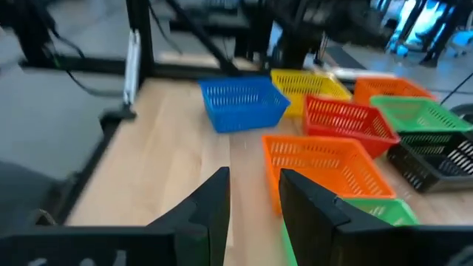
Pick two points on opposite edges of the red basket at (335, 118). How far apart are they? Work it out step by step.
Physical size ≈ 17.0 cm
Edges: (304, 108), (398, 141)
Apparent size = √((398 - 304)² + (141 - 108)²) = 100 px
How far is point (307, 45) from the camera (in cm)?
55.6
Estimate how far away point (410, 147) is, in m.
0.442
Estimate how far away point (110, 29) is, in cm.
319.0
